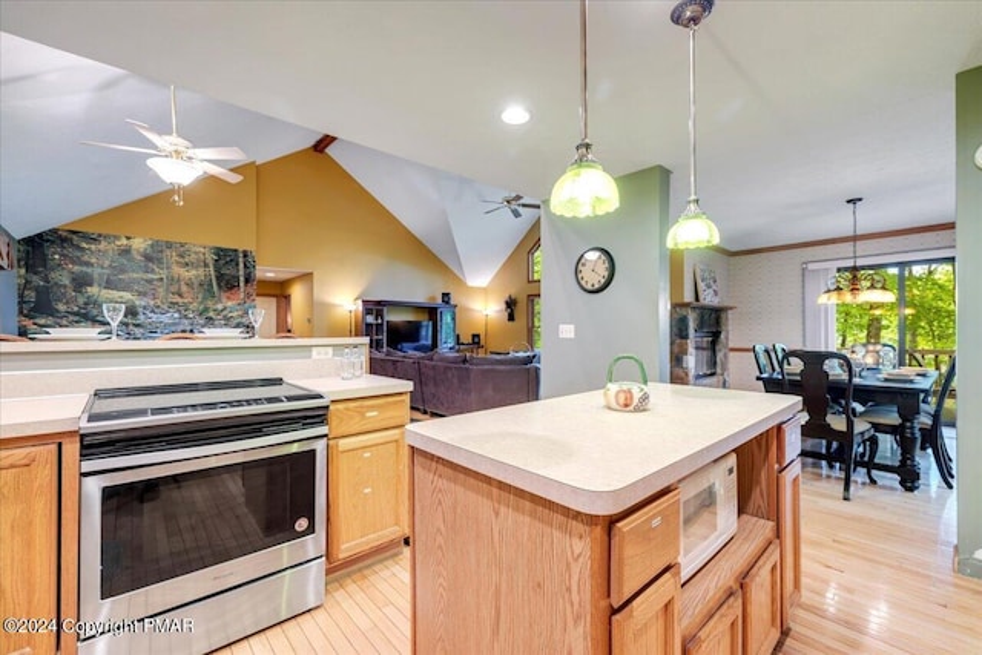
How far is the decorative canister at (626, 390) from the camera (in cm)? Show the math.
Endpoints: (626, 354), (626, 412)
True span: about 21.5 cm
Span in the image = 412 - 354 = 58 px
Focal length: about 420 px
Depth = focal length * true span / span in the image = 420 * 21.5 / 58 = 155.7 cm
